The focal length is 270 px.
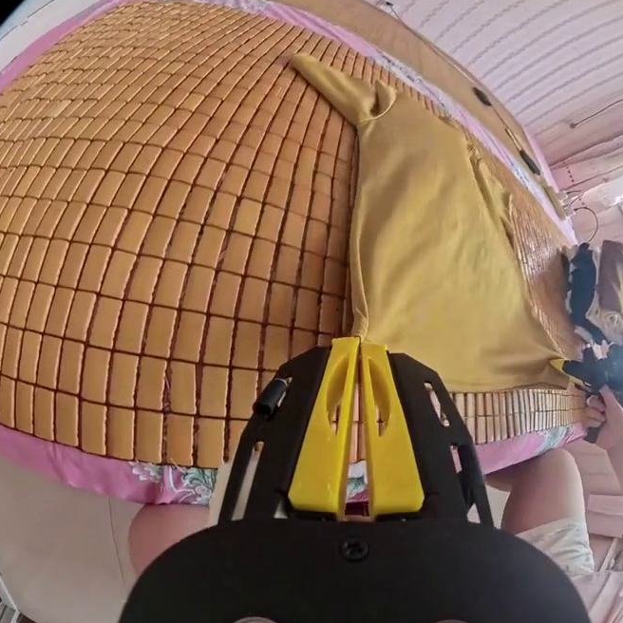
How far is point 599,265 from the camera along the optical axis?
18.14 inches

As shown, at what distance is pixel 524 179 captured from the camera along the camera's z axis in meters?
0.712

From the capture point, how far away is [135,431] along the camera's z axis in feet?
0.525

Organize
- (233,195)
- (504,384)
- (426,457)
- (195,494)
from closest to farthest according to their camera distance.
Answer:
(426,457) → (195,494) → (233,195) → (504,384)

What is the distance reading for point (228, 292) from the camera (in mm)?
213

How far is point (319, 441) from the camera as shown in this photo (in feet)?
0.236

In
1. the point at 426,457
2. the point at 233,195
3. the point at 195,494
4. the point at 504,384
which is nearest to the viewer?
the point at 426,457

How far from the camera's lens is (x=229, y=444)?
178mm

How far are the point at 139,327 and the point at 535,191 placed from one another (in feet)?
3.985

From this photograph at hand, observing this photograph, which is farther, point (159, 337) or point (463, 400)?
point (463, 400)

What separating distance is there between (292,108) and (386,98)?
172 mm

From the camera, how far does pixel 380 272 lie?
0.260m

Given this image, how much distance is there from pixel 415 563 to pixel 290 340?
0.625 feet

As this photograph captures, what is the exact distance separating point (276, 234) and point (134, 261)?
0.408ft

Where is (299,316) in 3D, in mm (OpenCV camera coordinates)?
(-10, 4, 229)

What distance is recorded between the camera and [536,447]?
361 mm

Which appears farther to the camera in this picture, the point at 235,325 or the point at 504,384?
the point at 504,384

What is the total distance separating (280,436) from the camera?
2.92 inches

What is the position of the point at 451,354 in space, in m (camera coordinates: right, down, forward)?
(0.164, 0.050, 0.283)

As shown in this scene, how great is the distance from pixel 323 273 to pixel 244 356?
0.105 m

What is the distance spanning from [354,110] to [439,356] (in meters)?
0.369

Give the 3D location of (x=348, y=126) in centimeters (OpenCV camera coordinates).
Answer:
(4.0, -26.7, 33.6)

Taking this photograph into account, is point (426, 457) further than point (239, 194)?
No
